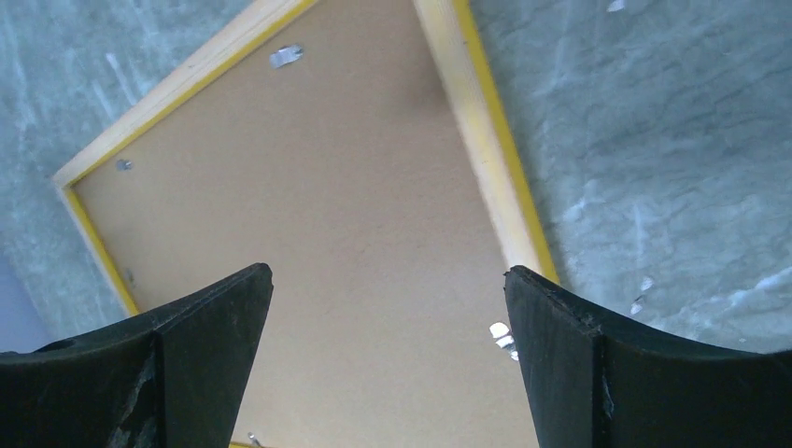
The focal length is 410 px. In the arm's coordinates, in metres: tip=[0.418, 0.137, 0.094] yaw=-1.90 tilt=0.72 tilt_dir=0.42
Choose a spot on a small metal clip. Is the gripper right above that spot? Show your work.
Small metal clip: pixel (287, 55)
Spot straight below the gripper: (468, 212)
Gap right in the picture ~ -0.113 m
Gap up in the picture ~ 0.078 m
Picture right, in the arm's axes = (cos(yaw), sin(yaw)) = (cos(-1.90), sin(-1.90)) = (-0.323, -0.946)
Picture up, in the arm's axes = (-sin(yaw), cos(yaw)) = (0.946, -0.323)
Move = gap right * picture right + gap up * picture up = -0.113 * (-0.323, -0.946) + 0.078 * (0.946, -0.323) = (0.110, 0.082) m
Goal = tip + move = (0.418, 0.137) + (0.110, 0.082) = (0.528, 0.219) m
Length of the move = sqrt(0.110**2 + 0.082**2) = 0.137 m
Lined up (within 0.02 m)? 0.137 >= 0.02, so no
